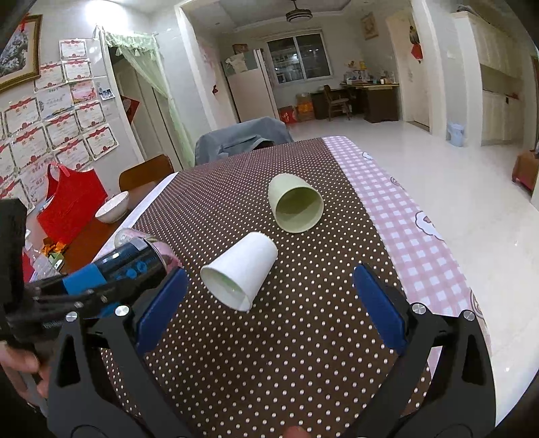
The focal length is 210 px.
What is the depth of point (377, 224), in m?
0.291
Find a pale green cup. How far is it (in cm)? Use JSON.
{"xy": [295, 206], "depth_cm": 36.2}
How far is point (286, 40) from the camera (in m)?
3.687
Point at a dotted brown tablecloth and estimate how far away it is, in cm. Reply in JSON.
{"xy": [270, 354], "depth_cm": 17.7}
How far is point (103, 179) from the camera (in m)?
1.050
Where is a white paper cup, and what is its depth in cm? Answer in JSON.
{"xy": [241, 270], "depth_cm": 21.5}
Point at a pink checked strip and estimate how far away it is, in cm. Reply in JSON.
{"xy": [414, 236], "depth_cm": 24.8}
